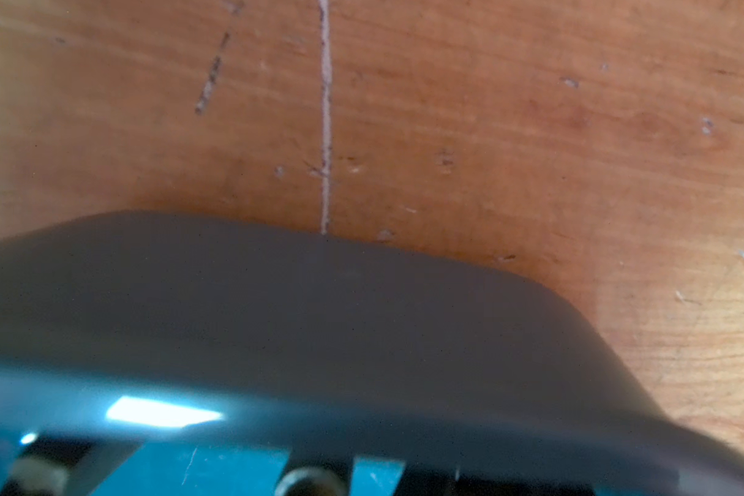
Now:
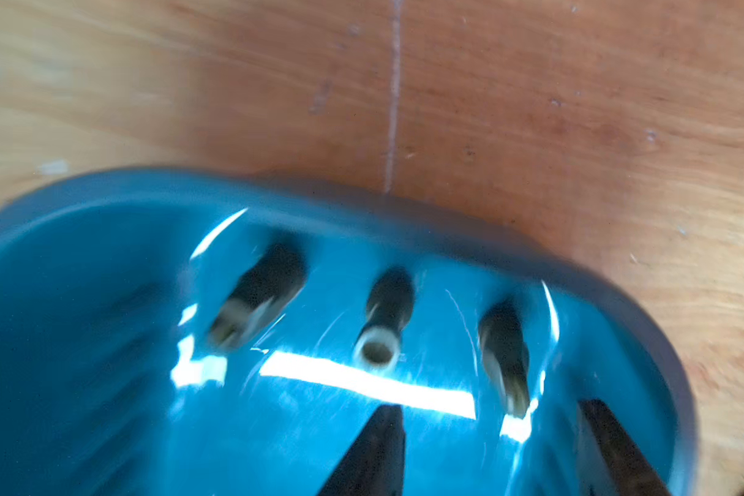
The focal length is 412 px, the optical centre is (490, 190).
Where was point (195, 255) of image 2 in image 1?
moved
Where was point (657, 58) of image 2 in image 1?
[718, 11]
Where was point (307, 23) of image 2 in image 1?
out of view
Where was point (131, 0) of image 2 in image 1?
out of view
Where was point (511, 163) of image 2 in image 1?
[507, 173]
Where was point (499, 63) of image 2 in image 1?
[485, 25]
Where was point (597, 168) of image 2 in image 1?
[630, 175]
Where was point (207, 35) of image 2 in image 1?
out of view
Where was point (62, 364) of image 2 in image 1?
out of view
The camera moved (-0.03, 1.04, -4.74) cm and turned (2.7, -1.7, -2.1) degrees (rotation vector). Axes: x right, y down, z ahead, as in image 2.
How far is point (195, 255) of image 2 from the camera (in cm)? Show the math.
In image 1: it moved, so can't triangulate
Depth by eye ≈ 14.0 cm
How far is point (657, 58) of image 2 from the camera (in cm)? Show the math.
In image 1: (718, 11)
Lens distortion: small, but non-square pixels can throw off triangulation
Depth by eye ≈ 14.6 cm
